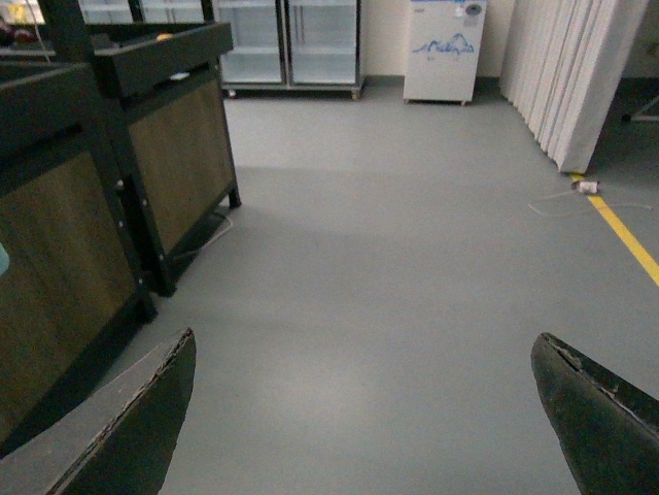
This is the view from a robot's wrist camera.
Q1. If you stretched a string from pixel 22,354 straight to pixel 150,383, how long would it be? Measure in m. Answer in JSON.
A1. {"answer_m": 0.964}

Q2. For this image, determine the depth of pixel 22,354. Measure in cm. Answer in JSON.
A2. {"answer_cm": 82.0}

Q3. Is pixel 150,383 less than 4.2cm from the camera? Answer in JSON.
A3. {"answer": false}

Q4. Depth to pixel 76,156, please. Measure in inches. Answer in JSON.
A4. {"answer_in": 36.6}

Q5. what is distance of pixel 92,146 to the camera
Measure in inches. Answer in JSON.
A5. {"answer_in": 38.3}

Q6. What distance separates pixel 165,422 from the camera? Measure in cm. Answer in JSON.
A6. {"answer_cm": 8.3}

